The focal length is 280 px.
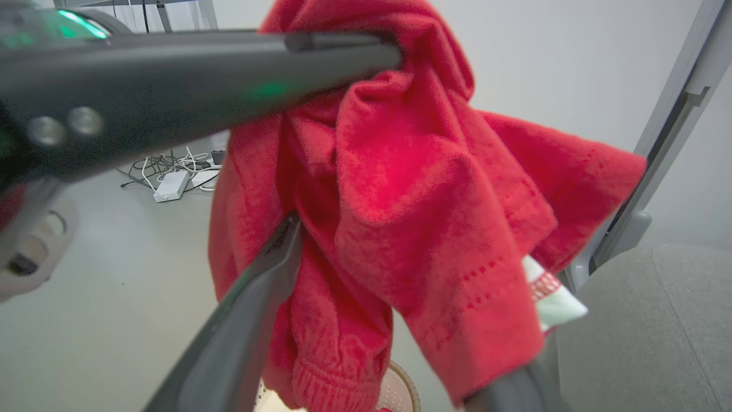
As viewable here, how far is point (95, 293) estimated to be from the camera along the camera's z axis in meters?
0.73

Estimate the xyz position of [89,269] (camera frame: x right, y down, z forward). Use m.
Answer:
(-0.824, 0.196, 0.807)

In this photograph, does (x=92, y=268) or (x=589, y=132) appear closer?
(x=589, y=132)

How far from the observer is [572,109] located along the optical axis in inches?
20.79

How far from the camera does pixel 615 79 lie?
47.9cm

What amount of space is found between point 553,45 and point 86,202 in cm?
164.9

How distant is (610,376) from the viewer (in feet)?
1.00

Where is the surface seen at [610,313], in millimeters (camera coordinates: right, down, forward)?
(323, 141, 348)

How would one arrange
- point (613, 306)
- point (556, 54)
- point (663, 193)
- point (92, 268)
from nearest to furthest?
1. point (613, 306)
2. point (556, 54)
3. point (663, 193)
4. point (92, 268)

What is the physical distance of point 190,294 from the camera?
72.8 centimetres

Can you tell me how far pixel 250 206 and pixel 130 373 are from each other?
739mm

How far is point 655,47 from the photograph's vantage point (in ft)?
1.42

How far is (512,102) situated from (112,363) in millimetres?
1013

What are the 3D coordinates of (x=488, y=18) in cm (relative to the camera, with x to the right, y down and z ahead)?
(23.1, -34.2, 50.0)

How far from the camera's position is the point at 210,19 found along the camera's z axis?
0.69 meters

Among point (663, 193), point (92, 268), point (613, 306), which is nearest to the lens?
point (613, 306)

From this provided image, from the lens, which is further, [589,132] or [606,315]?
[589,132]

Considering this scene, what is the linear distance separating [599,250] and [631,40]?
465 mm

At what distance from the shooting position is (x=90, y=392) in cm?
52.8

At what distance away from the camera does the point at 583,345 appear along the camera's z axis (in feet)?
1.25

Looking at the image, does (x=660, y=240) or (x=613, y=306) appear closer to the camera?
(x=613, y=306)

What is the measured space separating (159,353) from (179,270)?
259mm

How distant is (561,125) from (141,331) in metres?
1.03
